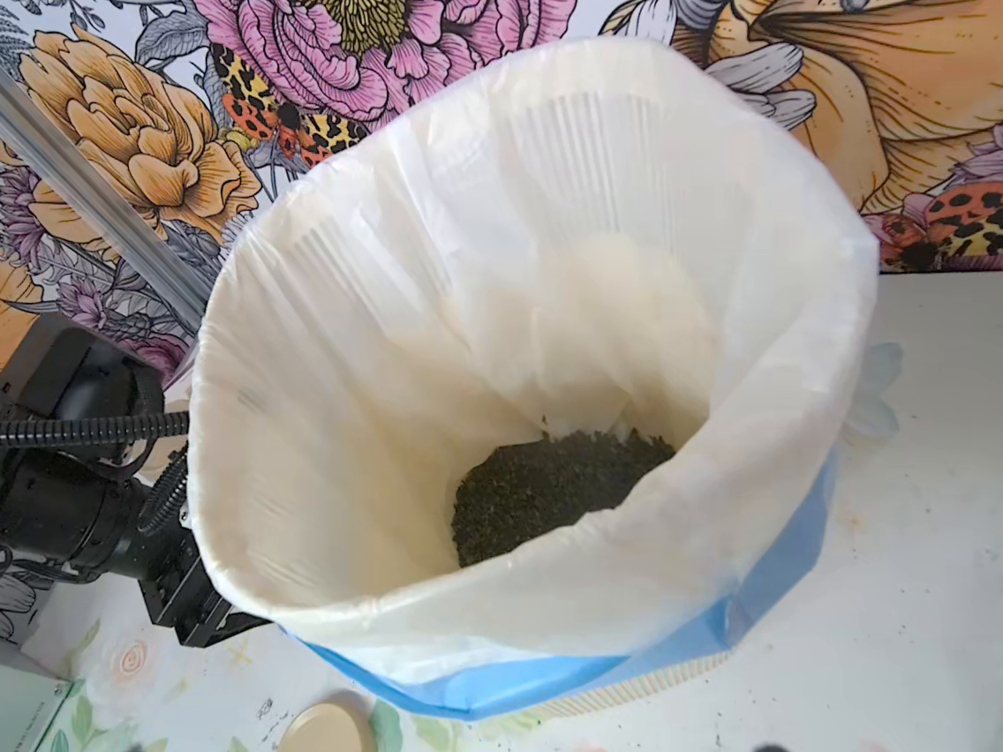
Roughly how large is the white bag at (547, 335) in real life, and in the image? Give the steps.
Actual size ≈ 24.7 cm
Edges: (322, 646), (726, 89)
Size in pixels = sqrt((726 - 322)^2 + (646 - 89)^2) = 688 px
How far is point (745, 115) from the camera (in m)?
0.221
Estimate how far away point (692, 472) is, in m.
0.161
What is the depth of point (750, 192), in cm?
21.9
